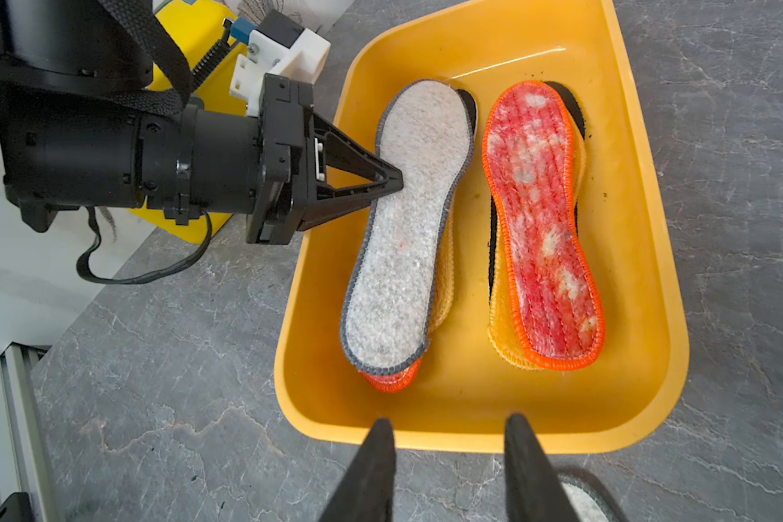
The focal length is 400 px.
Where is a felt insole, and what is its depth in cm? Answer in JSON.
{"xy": [427, 121], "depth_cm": 35.1}
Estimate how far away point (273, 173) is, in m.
0.21
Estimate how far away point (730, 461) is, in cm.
21.7
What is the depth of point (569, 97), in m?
0.36
